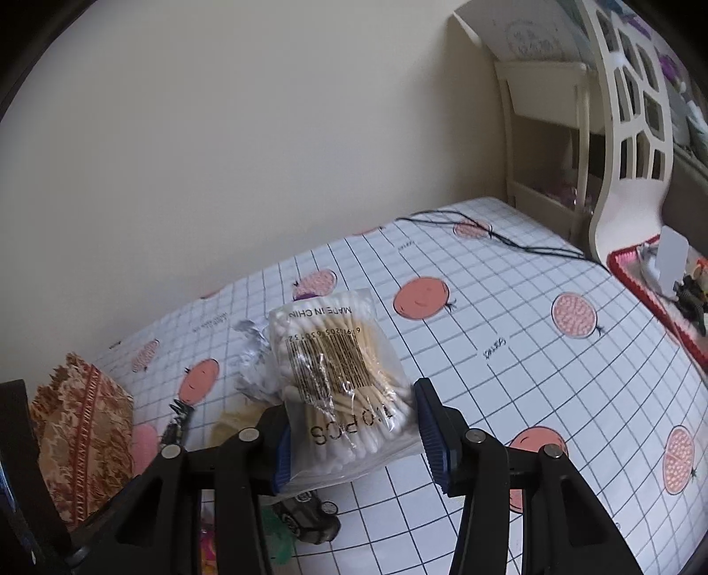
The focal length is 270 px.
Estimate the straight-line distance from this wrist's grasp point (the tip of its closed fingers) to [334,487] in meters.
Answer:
0.115

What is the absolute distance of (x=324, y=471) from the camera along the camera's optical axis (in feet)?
0.306

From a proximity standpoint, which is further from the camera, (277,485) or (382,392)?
(382,392)

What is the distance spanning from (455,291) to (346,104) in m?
0.348

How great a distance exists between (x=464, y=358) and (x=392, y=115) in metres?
0.411

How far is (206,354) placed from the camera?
32.4cm

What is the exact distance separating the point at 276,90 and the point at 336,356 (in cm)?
43.2

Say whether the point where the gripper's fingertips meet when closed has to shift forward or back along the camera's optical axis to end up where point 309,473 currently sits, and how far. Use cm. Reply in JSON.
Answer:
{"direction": "back", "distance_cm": 3.6}

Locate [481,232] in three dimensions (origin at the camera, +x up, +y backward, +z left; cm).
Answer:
(12.2, -37.9, -19.1)

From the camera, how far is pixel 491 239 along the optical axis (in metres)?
0.361

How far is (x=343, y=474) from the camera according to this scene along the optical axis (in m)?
0.099

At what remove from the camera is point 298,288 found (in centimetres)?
37.7

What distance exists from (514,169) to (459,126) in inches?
6.53

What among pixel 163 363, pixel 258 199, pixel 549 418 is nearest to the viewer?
pixel 549 418

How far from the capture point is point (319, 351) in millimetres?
114

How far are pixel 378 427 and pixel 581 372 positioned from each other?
220 millimetres

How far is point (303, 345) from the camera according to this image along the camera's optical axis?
4.48 inches

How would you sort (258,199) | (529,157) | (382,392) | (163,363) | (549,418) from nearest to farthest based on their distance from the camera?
1. (382,392)
2. (549,418)
3. (163,363)
4. (258,199)
5. (529,157)

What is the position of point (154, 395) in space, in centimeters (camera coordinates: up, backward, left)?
(-11.8, -28.9, 28.5)

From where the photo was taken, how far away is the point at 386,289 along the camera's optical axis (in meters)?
0.333

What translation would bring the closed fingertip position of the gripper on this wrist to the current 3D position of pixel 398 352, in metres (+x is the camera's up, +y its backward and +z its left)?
(-0.004, -0.133, -0.038)

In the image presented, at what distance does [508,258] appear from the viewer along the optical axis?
322 mm

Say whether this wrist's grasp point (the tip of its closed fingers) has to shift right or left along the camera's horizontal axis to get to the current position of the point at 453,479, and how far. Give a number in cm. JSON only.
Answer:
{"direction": "right", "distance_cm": 2.6}

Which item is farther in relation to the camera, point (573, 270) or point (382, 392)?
point (573, 270)

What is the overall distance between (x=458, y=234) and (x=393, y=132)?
219mm

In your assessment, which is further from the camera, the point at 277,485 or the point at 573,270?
the point at 573,270

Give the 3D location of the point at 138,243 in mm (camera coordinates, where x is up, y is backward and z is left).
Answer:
(128, -383, 420)
